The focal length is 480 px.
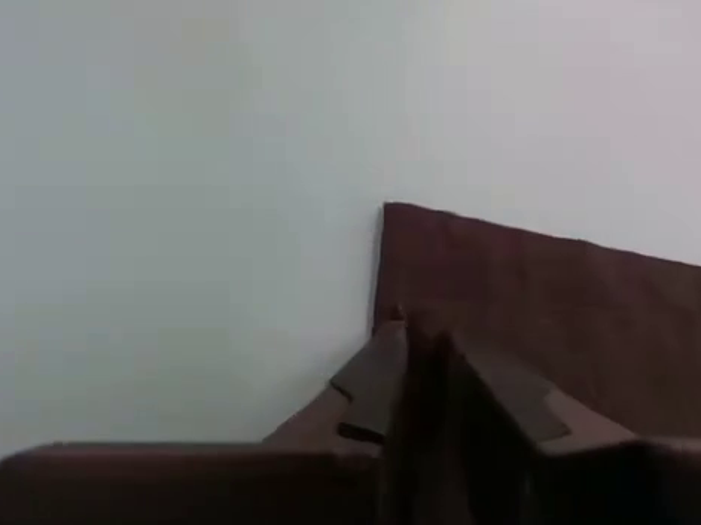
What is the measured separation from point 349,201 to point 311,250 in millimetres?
17

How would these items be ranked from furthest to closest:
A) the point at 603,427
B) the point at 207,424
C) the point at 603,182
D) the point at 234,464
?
the point at 603,182 > the point at 207,424 > the point at 603,427 > the point at 234,464

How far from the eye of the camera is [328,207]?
4.74 inches

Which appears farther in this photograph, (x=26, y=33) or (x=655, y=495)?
(x=26, y=33)

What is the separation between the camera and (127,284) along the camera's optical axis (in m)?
0.10

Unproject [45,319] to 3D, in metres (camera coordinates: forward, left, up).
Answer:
(0.096, 0.059, -0.011)

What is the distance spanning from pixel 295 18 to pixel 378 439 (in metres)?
0.13

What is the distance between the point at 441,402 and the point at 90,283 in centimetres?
7.7

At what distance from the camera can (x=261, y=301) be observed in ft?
0.35

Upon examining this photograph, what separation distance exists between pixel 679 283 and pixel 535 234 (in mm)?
48

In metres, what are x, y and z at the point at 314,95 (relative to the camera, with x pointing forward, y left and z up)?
(0.134, 0.010, 0.046)

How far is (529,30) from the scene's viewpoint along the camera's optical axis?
0.564 ft

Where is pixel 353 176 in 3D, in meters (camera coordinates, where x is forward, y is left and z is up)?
(0.126, -0.001, 0.022)

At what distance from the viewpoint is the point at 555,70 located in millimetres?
165

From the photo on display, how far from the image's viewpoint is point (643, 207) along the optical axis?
14.6 centimetres

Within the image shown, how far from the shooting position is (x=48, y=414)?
0.09 m

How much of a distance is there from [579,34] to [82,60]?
0.551 ft

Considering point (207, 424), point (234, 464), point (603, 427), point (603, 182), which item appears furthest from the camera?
point (603, 182)

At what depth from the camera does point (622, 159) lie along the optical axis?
154 mm

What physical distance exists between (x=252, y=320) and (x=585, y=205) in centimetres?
10.3

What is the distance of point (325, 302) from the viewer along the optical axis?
0.11 meters

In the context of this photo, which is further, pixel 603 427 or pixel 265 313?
pixel 265 313

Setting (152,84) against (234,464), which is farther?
(152,84)
